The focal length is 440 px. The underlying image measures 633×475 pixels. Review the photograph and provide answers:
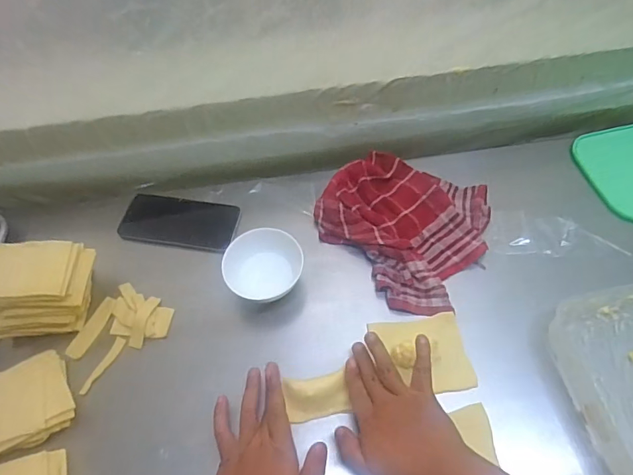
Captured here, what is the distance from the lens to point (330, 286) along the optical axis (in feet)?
1.970

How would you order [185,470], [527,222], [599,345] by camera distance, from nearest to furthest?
[185,470], [599,345], [527,222]

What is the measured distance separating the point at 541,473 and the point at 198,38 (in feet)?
2.033

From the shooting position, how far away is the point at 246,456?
0.434 meters

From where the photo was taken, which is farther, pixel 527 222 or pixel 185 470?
pixel 527 222

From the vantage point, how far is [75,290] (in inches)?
20.90

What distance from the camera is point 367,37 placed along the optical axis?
22.20 inches

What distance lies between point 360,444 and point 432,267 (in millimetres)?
256

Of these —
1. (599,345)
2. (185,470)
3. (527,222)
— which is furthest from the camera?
(527,222)

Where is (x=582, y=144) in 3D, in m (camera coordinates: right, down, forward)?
(0.415, -0.144, 0.691)

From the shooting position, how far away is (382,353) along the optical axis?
48.7 centimetres

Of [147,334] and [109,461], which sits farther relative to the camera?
[147,334]

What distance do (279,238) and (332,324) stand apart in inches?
5.21

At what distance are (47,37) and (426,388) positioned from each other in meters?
0.555

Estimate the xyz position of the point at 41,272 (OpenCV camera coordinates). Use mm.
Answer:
(-312, 40, 504)

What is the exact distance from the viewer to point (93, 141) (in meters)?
0.623

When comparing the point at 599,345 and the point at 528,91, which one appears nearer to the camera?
the point at 599,345

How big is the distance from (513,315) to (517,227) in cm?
13.4

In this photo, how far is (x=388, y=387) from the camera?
1.533 feet

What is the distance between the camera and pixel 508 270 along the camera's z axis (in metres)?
0.588

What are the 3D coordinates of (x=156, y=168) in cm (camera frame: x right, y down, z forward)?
(-23.9, -10.3, 66.3)

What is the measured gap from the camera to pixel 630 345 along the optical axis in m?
0.537

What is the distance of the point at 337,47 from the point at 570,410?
514 mm
